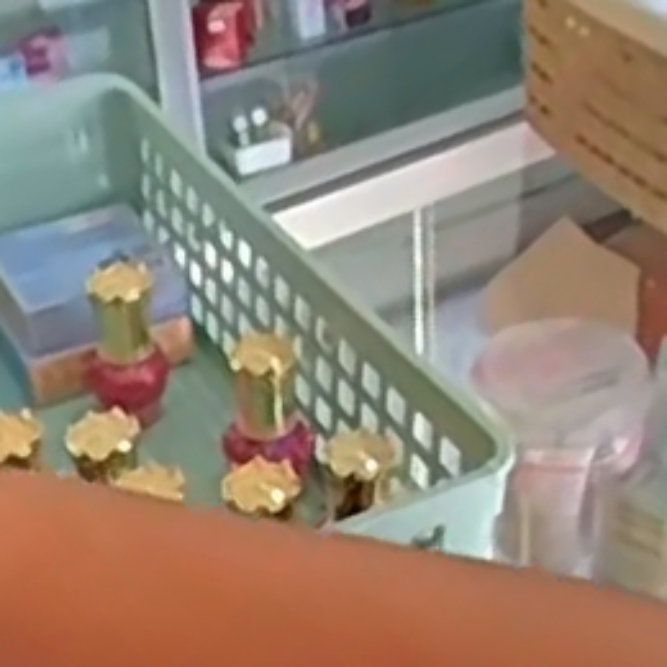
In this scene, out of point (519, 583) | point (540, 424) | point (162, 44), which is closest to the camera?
point (519, 583)

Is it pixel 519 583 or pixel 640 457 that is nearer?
pixel 519 583

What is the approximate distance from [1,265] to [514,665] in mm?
336

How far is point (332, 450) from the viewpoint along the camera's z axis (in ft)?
1.518

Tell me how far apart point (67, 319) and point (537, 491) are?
0.917ft

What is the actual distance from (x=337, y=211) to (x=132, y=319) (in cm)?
36.3

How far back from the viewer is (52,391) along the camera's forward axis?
22.61 inches

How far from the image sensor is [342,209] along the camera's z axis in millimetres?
894

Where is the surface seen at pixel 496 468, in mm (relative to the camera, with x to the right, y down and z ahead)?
(44, 36, 413)

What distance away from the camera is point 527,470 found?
744 mm

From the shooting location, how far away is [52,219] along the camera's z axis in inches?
24.40

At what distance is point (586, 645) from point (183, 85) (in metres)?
1.760

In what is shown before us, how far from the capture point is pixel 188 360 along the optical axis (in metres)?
0.592

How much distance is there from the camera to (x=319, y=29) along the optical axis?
7.067 feet

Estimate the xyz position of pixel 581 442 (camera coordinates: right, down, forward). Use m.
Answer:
(0.118, 0.052, 0.733)

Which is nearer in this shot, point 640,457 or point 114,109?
point 114,109

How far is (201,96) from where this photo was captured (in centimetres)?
205.3

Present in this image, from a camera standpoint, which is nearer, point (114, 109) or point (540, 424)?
point (114, 109)

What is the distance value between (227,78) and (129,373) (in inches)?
63.09

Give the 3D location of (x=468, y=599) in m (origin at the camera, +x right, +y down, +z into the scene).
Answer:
(0.028, 0.056, 0.323)

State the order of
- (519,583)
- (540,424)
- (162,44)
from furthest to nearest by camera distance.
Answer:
1. (162,44)
2. (540,424)
3. (519,583)

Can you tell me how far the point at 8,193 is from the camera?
0.617 m
